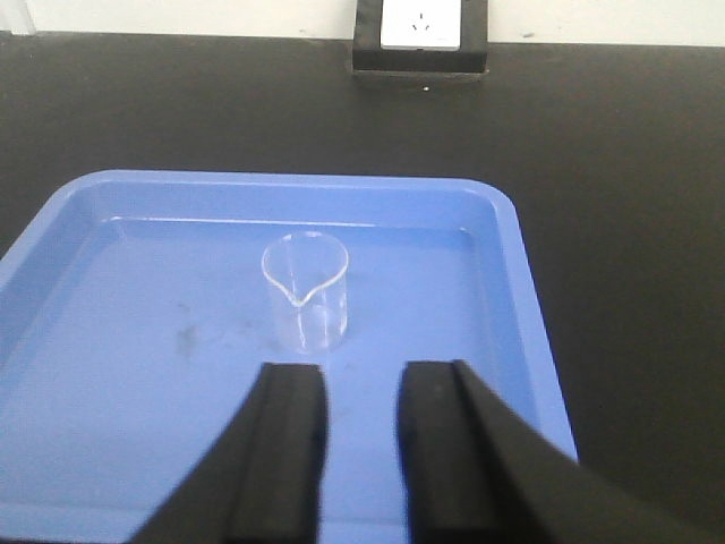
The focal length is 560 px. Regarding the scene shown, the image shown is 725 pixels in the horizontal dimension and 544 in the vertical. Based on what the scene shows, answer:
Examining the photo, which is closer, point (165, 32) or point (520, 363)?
point (520, 363)

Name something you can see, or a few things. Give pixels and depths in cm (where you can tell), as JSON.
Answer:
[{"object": "blue tray", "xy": [137, 204], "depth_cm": 42.1}, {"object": "beaker", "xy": [304, 292]}]

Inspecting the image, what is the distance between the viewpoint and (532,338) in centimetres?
28.7

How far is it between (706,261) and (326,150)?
301 millimetres

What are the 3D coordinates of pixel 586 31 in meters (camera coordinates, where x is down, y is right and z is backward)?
(-0.259, 0.267, -0.668)

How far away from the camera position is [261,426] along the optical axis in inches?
3.36

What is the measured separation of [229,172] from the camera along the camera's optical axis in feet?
1.514

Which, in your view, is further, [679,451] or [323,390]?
[679,451]

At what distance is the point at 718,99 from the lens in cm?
54.9

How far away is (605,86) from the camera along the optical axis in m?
0.572

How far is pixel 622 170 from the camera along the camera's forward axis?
1.522ft

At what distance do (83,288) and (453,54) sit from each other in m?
0.428

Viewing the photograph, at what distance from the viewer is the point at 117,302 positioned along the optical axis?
0.363 m

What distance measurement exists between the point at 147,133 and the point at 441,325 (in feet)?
1.074

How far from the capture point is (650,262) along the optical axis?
0.381m

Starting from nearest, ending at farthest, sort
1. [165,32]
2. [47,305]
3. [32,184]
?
1. [47,305]
2. [32,184]
3. [165,32]

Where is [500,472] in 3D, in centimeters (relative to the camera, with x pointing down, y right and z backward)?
(2.9, 1.8, -7.4)

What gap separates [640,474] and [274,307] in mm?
203
